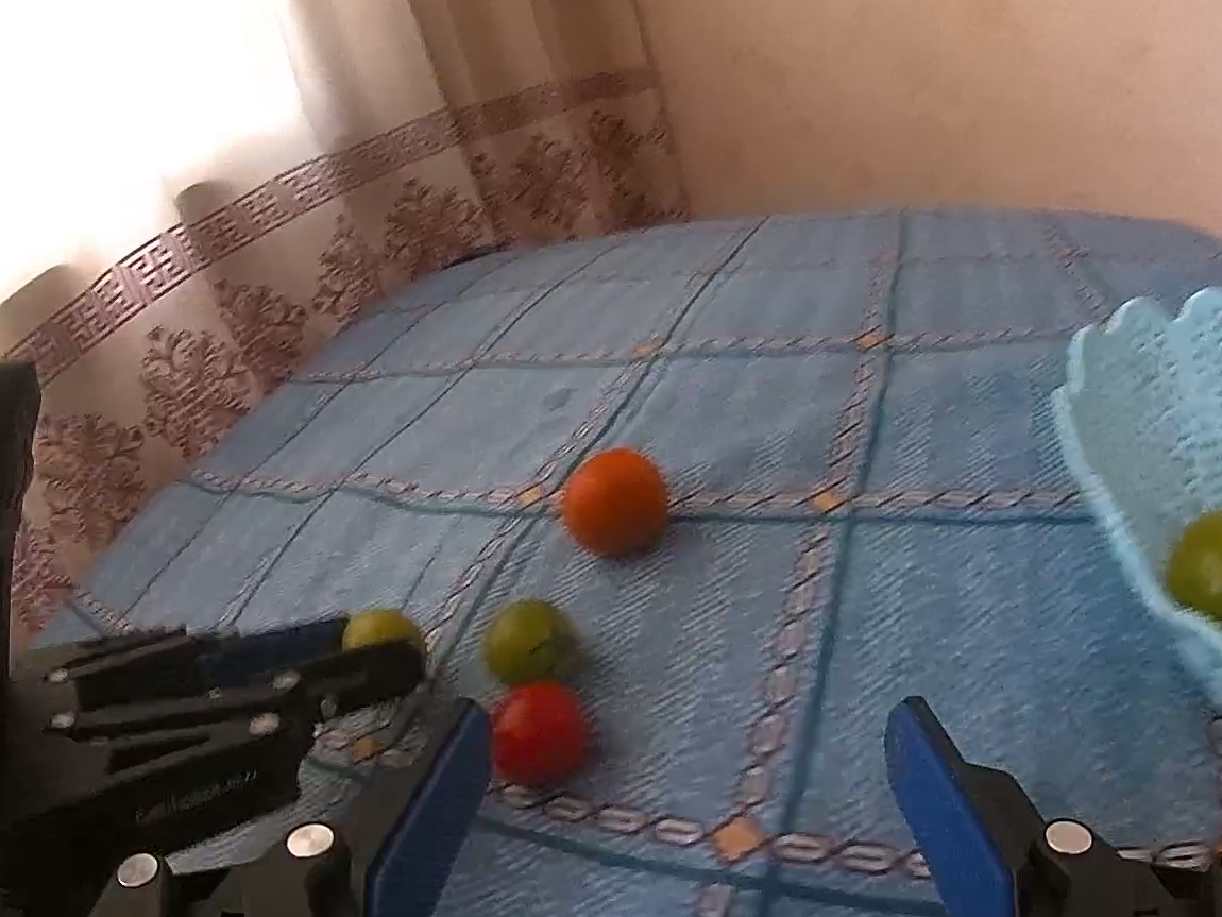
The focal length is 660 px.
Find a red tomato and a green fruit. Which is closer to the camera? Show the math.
Red tomato: at (540, 737), depth ~ 16.1 cm
Green fruit: at (528, 642), depth ~ 18.4 cm
Compare the depths: 16.1 < 18.4
Answer: red tomato
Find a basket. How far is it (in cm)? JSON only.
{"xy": [1219, 407], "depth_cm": 17.6}
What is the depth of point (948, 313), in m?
0.319
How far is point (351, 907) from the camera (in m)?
0.064
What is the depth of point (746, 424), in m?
0.283
